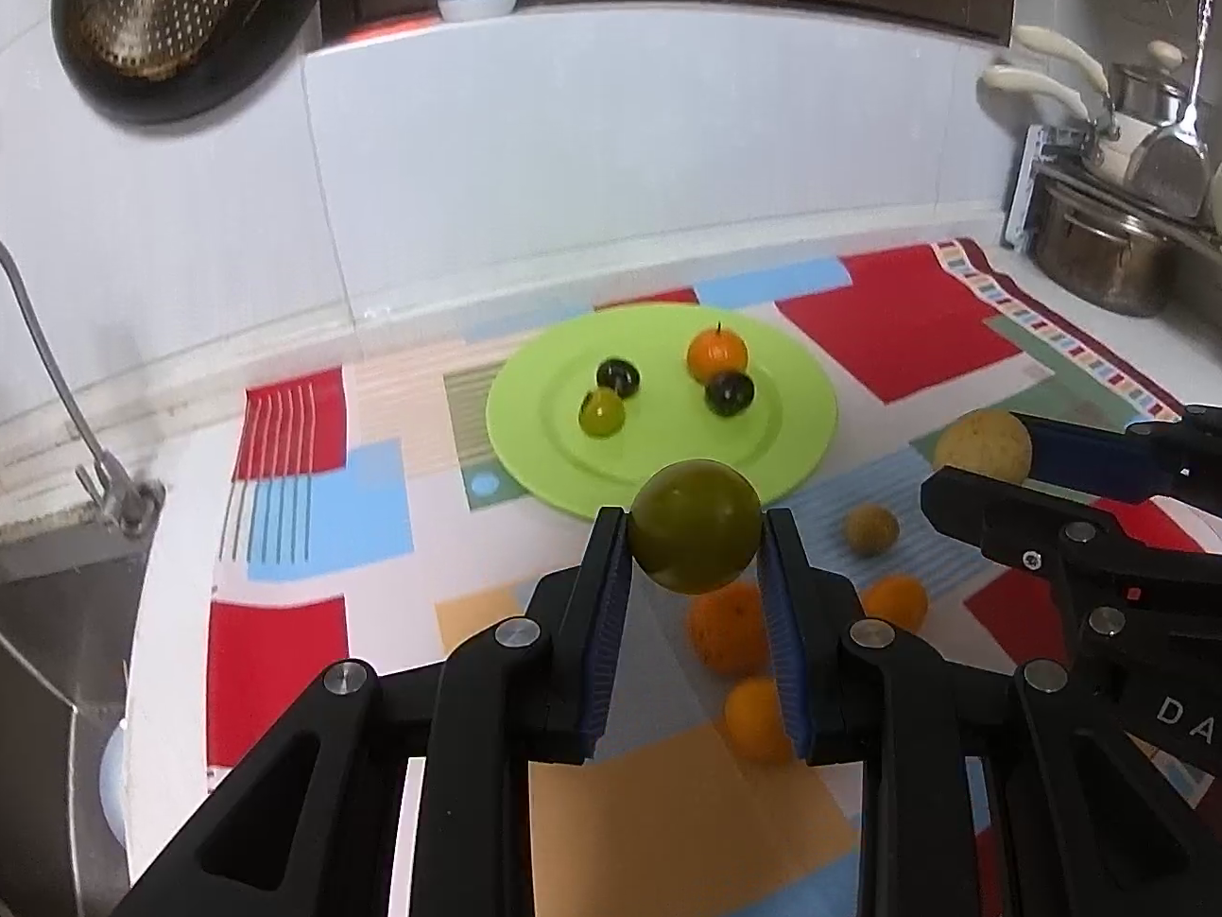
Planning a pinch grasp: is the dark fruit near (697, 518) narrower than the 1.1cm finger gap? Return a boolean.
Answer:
False
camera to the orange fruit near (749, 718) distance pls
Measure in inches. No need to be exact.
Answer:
8in.
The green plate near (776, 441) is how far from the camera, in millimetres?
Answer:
343mm.
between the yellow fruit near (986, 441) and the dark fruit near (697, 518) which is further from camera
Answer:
The yellow fruit.
